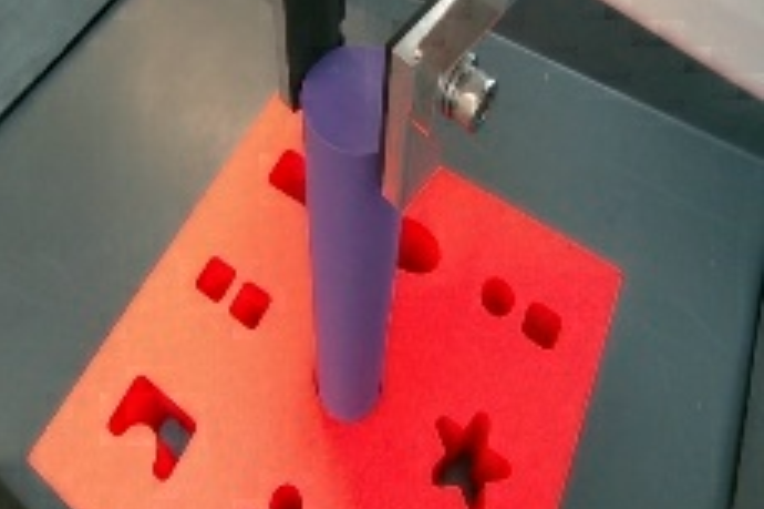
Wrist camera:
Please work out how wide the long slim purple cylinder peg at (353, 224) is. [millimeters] I'd say 27 mm.
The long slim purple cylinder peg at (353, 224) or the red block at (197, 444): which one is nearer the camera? The long slim purple cylinder peg is nearer.
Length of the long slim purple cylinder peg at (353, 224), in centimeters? Roughly 14.1 cm.
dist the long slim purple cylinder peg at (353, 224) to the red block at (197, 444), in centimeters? 14.6 cm or so.
